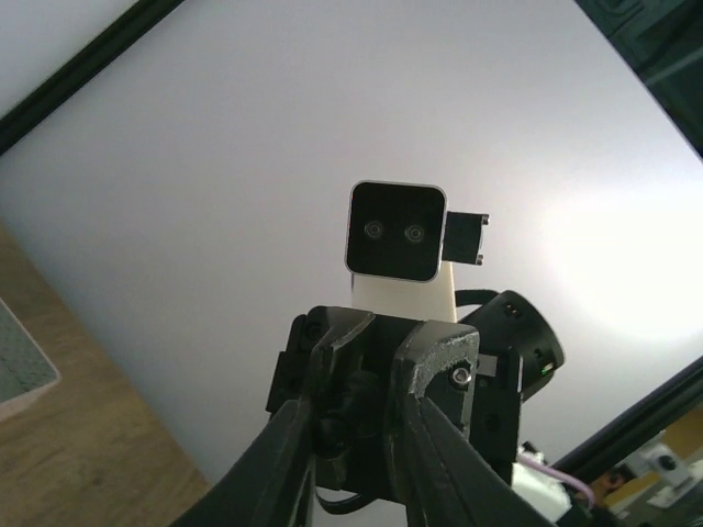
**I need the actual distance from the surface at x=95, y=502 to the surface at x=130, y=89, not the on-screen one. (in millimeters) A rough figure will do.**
616

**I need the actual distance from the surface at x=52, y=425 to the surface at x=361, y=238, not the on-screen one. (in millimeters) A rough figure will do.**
516

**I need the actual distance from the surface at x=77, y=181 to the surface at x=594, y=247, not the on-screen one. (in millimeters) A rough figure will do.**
874

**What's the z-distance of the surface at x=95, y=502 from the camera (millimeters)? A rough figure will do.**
483

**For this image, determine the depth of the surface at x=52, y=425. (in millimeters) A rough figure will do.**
503

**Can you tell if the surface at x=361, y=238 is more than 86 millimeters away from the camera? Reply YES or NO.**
YES.

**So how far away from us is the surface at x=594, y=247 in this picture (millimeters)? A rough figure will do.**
709

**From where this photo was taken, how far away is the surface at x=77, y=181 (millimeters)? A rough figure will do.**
720

